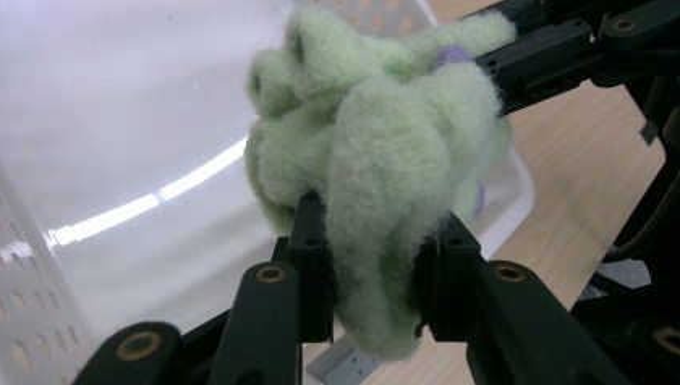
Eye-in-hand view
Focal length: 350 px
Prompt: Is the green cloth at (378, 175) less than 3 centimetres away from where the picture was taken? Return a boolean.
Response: false

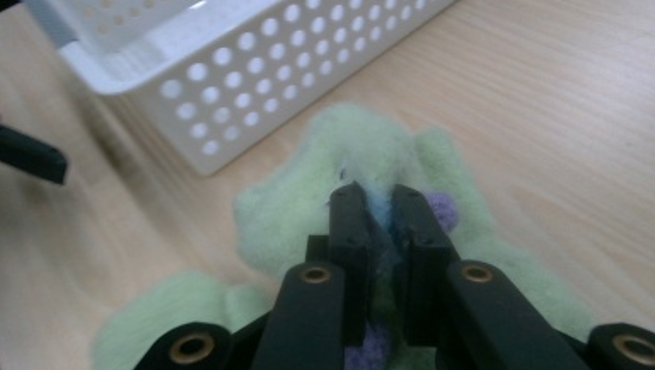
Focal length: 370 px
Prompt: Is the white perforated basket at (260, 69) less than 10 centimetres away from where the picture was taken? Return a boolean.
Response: false

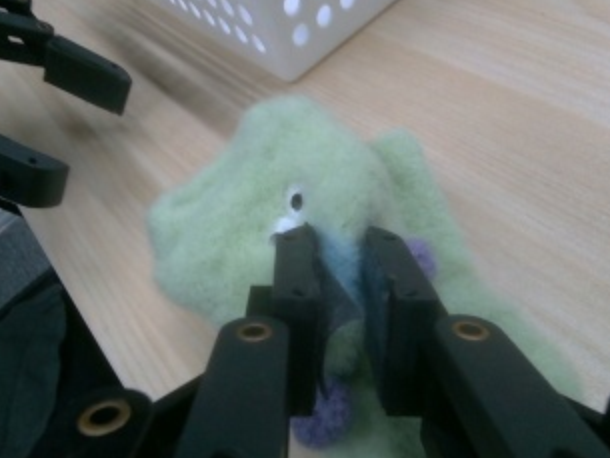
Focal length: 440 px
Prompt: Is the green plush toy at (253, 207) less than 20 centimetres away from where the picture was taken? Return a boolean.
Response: true

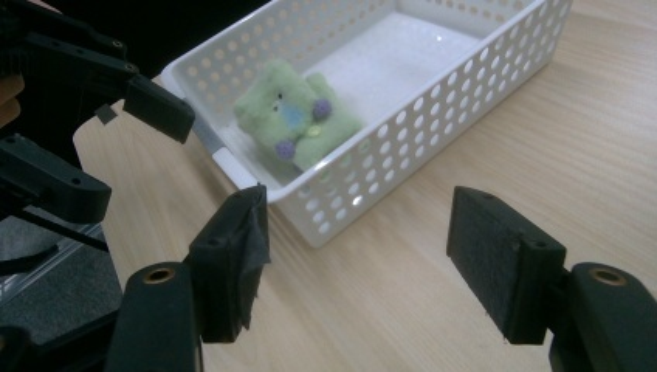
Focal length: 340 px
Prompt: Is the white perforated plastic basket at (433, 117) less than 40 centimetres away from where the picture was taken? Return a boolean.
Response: true

